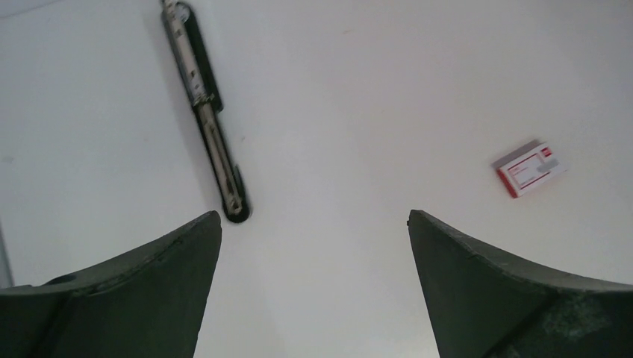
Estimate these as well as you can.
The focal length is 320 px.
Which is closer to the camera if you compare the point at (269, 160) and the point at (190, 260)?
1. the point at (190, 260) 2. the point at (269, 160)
1.
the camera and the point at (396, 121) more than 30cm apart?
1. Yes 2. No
1.
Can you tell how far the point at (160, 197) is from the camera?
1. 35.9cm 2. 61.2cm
1.
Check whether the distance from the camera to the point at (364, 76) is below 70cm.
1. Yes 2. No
1.
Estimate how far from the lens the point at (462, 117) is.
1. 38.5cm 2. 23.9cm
1.
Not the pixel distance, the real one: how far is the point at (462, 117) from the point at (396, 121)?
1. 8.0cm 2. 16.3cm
1.
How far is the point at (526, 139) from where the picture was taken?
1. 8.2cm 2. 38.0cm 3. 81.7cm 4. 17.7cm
2.
